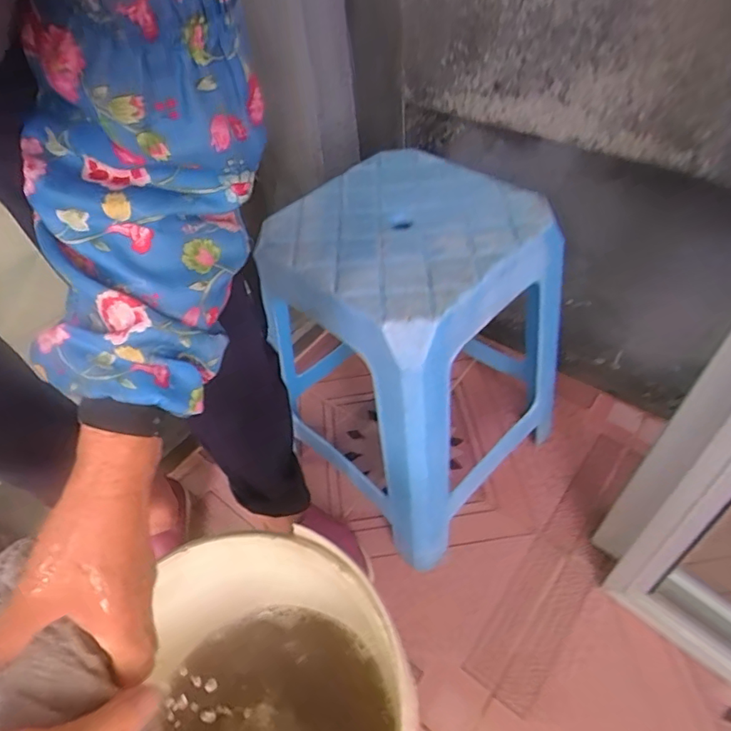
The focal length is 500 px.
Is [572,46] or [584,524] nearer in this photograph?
[572,46]

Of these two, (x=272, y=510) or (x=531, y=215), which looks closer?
(x=531, y=215)

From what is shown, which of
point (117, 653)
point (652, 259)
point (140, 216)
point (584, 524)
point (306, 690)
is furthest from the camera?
point (584, 524)

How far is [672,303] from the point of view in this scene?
65.6cm

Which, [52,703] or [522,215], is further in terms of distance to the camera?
[522,215]

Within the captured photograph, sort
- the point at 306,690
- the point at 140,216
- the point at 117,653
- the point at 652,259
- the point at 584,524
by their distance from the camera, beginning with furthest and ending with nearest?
1. the point at 584,524
2. the point at 652,259
3. the point at 306,690
4. the point at 117,653
5. the point at 140,216

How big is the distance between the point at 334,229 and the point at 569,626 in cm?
58.1

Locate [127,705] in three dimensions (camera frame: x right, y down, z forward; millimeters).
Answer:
(-130, 186, 276)

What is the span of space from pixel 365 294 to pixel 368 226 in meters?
0.107

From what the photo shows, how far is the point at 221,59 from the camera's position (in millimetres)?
233

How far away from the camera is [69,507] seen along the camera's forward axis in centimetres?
28.3

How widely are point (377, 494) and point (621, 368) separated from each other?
44.4 cm

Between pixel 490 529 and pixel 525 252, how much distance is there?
432 millimetres

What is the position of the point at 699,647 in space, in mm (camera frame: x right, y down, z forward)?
(395, 333, 597)

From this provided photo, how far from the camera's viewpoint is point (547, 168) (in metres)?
0.677

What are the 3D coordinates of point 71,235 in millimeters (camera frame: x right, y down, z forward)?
(-157, -70, 270)

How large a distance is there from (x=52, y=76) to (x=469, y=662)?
2.358 feet

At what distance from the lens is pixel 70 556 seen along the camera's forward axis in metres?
0.279

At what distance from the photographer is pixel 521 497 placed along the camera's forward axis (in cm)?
78.0

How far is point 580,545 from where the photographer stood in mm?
714

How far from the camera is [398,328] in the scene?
460 millimetres

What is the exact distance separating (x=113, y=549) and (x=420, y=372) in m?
0.292

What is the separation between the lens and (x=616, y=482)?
76.0 centimetres
